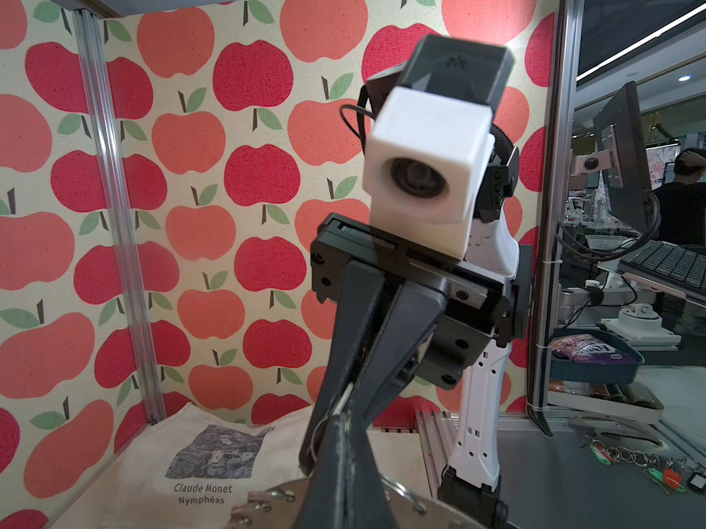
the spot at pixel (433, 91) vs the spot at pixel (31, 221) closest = spot at pixel (433, 91)
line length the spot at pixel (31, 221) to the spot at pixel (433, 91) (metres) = 0.806
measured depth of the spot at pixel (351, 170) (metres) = 0.682
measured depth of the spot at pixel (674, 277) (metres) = 0.519
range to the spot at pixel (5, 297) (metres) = 0.519
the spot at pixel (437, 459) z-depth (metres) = 0.657
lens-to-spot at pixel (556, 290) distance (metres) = 0.684
